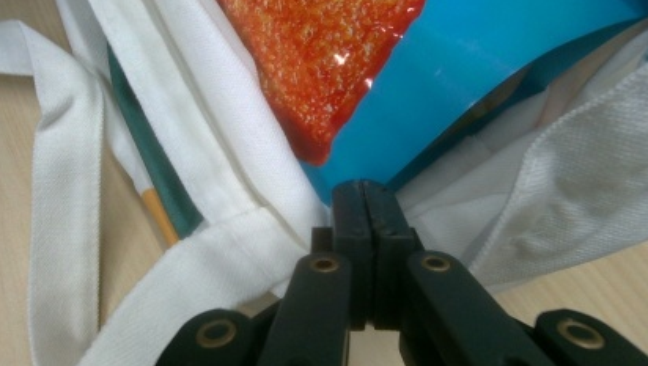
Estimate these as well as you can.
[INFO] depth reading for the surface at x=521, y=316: 17 cm.
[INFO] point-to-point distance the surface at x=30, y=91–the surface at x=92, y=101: 5 cm.
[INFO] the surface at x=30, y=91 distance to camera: 18 cm.
